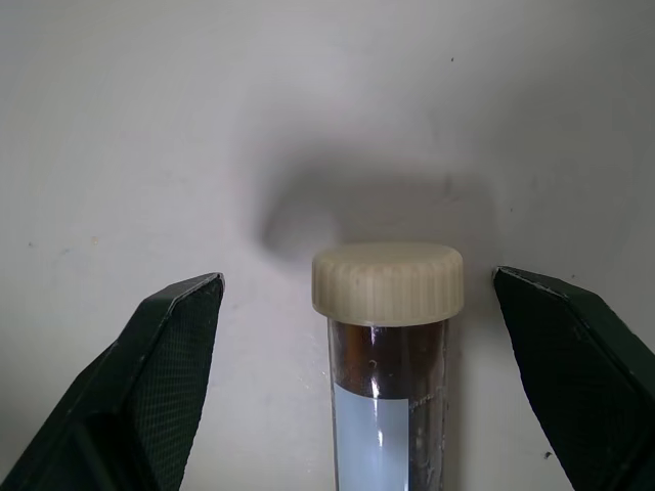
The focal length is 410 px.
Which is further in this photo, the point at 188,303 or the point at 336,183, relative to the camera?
the point at 336,183

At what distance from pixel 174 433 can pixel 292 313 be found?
0.051m

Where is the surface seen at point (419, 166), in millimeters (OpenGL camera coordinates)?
(24, 19, -101)

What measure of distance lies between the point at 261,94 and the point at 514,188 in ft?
0.226

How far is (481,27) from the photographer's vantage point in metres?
0.093

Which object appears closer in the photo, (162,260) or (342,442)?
(342,442)

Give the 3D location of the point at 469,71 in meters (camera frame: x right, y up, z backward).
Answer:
(0.034, 0.040, -0.095)

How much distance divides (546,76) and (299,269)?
76 millimetres

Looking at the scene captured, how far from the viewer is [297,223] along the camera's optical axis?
4.40 inches

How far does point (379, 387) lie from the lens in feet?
0.276

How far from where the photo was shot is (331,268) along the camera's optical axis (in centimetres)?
8.4

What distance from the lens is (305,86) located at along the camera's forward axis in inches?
4.16

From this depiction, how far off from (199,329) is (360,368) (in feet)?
0.113

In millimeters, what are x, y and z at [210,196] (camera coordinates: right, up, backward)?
(-33, 13, -118)

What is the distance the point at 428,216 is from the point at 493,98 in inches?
1.22

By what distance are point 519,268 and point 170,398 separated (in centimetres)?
8.2

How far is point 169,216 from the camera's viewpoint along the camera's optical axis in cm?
12.3

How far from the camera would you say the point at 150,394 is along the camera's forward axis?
0.204 ft

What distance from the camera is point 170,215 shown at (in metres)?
0.123

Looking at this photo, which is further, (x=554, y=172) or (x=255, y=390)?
(x=255, y=390)

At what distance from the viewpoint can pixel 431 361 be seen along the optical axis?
8.5 cm
